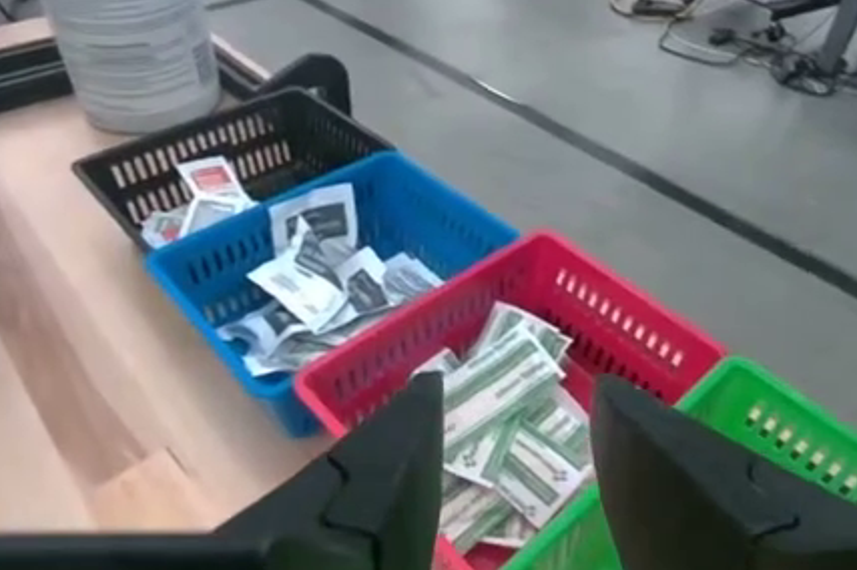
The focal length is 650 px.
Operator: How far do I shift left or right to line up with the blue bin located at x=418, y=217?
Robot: Left by 33 mm.
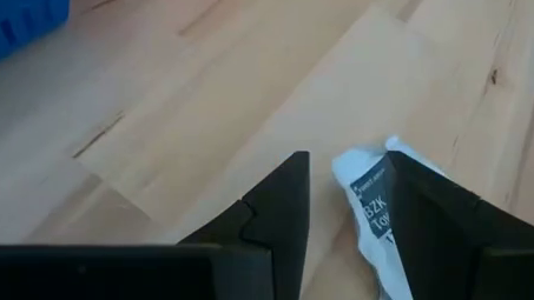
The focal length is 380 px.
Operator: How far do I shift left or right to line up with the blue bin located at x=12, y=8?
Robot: Left by 106 mm.
